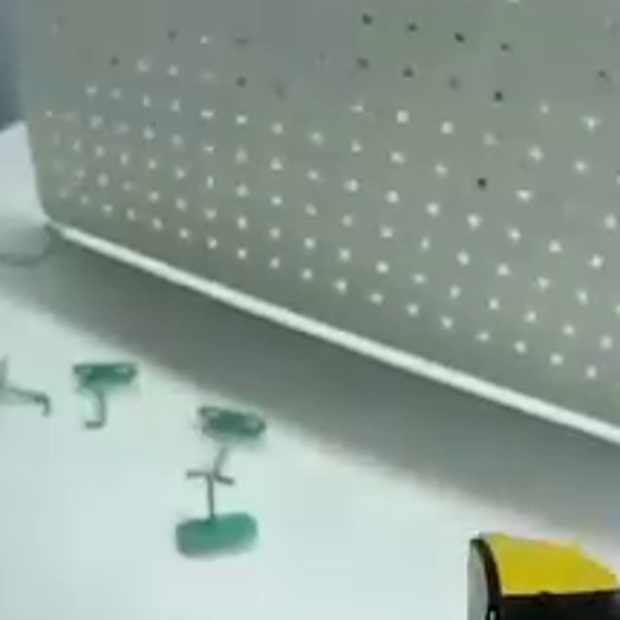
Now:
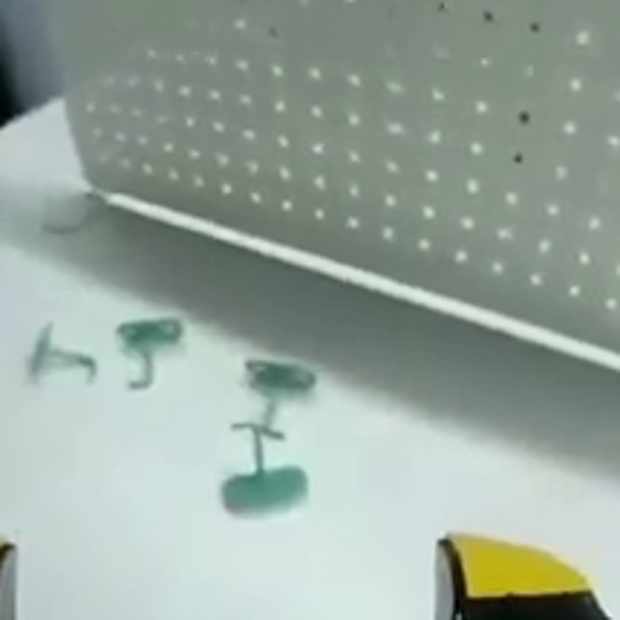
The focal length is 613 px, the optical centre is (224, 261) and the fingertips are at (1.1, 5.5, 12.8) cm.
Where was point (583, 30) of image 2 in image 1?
[545, 100]
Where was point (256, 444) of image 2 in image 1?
[209, 490]
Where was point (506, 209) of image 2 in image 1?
[457, 267]
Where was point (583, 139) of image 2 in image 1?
[538, 205]
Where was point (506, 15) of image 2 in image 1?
[468, 81]
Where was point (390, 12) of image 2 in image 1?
[355, 72]
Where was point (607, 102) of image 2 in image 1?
[563, 170]
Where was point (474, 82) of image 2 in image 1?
[433, 145]
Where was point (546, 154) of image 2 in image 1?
[500, 217]
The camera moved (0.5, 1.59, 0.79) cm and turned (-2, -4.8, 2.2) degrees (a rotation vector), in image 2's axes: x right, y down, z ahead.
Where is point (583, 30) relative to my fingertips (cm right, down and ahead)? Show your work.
Same point in image 1: (545, 100)
Lens distortion: too large to triangulate
Depth ≈ 24.5 cm
Right of the camera ≈ 17.4 cm
Down from the camera ≈ -11.2 cm
From the fingertips = (right, down, depth) − fingertips = (17.4, -11.2, 24.5) − (1.1, 5.5, 12.8) = (16.3, -16.7, 11.7) cm
Between the fingers? no
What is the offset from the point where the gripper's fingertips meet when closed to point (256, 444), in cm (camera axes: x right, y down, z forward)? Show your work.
Same point in image 1: (209, 490)
Lens distortion: too large to triangulate
Depth ≈ 33.6 cm
Right of the camera ≈ 1.8 cm
Down from the camera ≈ 10.3 cm
From the fingertips = (right, down, depth) − fingertips = (1.8, 10.3, 33.6) − (1.1, 5.5, 12.8) = (0.7, 4.8, 20.8) cm
Between the fingers? no
